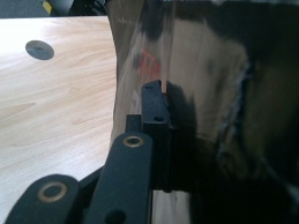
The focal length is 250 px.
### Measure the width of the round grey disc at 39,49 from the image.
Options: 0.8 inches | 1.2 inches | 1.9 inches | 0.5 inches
1.9 inches

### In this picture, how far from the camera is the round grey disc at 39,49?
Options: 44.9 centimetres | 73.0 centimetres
44.9 centimetres

